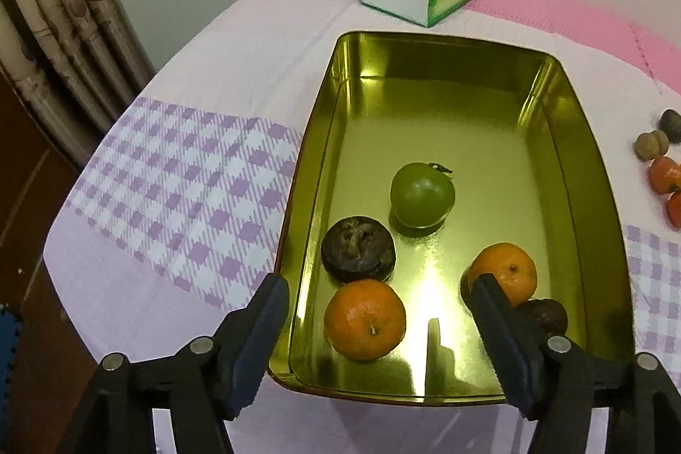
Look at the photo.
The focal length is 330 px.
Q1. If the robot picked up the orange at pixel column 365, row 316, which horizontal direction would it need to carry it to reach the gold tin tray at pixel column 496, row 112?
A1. right

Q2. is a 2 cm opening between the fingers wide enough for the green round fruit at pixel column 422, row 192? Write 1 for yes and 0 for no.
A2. 0

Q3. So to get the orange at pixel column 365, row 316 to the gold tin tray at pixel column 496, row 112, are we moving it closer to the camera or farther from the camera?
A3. farther

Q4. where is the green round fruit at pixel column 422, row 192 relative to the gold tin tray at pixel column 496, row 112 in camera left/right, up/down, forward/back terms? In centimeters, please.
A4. left by 7.1 cm / down by 6.5 cm / back by 7.1 cm

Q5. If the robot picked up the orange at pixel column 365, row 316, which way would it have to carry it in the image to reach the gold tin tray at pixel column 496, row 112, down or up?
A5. up

